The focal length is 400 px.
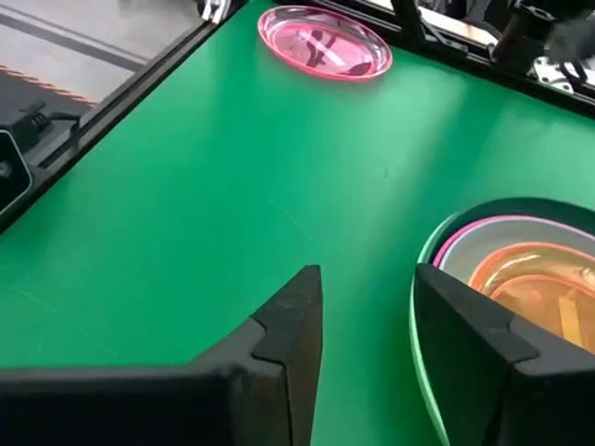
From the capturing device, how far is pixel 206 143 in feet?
1.048

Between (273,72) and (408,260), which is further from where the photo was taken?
(273,72)

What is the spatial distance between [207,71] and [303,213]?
19.3 cm

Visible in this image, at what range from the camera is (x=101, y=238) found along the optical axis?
242 millimetres

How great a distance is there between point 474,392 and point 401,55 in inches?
20.53

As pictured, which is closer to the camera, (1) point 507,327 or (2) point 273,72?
(1) point 507,327

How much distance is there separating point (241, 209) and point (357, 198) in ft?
0.301

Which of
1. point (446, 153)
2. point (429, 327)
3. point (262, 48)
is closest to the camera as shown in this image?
point (429, 327)

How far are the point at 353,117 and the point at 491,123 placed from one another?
0.176 meters

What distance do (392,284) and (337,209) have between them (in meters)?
0.070

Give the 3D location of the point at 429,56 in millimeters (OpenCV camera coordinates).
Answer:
(178, -224, 528)

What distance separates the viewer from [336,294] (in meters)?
0.249

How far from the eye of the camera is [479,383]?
0.067 meters

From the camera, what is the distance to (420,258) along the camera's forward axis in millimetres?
231

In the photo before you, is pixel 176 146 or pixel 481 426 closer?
pixel 481 426

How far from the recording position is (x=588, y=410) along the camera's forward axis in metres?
0.042

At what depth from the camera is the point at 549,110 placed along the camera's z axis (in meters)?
0.509

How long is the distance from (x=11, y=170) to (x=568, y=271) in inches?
13.37

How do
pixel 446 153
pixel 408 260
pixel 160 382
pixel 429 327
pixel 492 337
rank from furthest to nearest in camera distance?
pixel 446 153 → pixel 408 260 → pixel 429 327 → pixel 492 337 → pixel 160 382

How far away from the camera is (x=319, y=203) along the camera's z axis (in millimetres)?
301

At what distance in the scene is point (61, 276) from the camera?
0.220 metres

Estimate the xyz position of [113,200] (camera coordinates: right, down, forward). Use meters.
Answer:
(-0.116, -0.014, 0.263)

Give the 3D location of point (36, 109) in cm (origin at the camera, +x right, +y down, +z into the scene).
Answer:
(-15.9, -6.9, 25.7)
